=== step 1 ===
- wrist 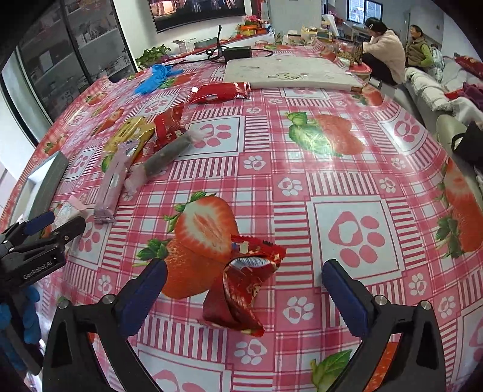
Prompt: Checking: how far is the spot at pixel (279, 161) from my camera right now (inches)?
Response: around 6.4 inches

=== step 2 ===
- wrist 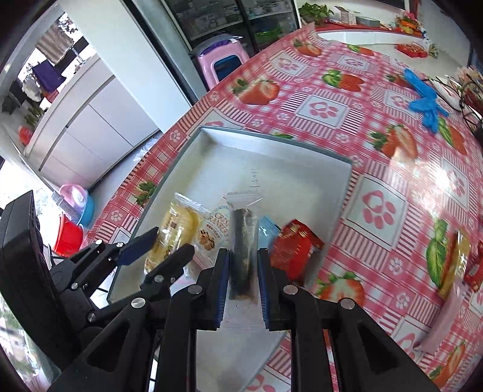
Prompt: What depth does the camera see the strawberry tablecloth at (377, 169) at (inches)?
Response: around 7.2 inches

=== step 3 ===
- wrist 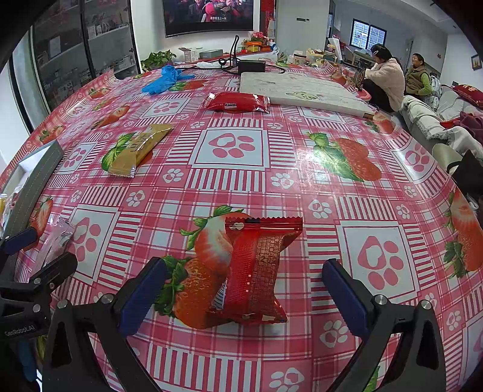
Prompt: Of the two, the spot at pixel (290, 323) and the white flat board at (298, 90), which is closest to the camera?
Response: the spot at pixel (290, 323)

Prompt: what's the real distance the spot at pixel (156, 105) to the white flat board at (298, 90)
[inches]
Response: around 10.0 inches

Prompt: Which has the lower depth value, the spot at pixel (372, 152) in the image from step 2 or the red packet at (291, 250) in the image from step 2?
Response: the red packet at (291, 250) in the image from step 2

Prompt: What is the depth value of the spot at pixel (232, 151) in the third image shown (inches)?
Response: around 7.0 inches

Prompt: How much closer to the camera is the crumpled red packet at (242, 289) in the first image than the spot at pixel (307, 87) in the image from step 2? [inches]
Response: 7.3 inches

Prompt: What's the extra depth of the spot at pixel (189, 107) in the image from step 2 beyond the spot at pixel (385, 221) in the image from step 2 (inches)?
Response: around 35.4 inches

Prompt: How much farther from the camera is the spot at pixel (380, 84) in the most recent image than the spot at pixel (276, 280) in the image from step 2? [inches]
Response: 37.4 inches

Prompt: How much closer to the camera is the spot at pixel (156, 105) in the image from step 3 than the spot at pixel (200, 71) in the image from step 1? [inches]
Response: 2.8 inches

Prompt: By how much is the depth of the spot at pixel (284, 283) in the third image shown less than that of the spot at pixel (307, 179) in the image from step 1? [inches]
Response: 1.7 inches

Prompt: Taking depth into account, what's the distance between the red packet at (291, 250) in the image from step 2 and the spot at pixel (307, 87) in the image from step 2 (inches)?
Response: around 11.6 inches

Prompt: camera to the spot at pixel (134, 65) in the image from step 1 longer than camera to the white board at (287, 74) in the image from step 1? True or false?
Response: true

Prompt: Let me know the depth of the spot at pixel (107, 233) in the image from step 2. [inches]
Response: around 9.0 inches

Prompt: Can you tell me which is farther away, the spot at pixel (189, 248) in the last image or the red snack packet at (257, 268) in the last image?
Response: the spot at pixel (189, 248) in the last image

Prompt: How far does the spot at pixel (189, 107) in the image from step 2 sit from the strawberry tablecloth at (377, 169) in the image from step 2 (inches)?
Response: around 46.5 inches

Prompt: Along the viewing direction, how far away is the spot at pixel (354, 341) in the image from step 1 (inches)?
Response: around 3.1 inches

